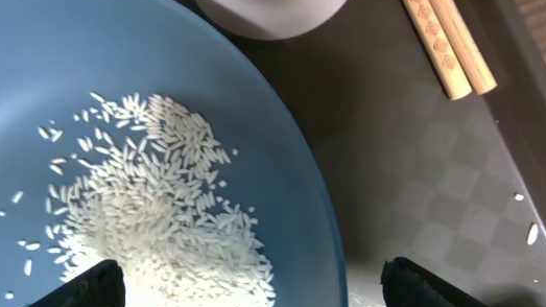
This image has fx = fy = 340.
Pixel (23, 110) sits 14.0 centimetres from the camera.
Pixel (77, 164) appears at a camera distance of 14.3 centimetres.
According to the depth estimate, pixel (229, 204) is 13.7 centimetres from the camera.
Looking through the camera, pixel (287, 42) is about 14.0 centimetres away.
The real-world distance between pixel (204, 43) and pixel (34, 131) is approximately 9.8 centimetres.
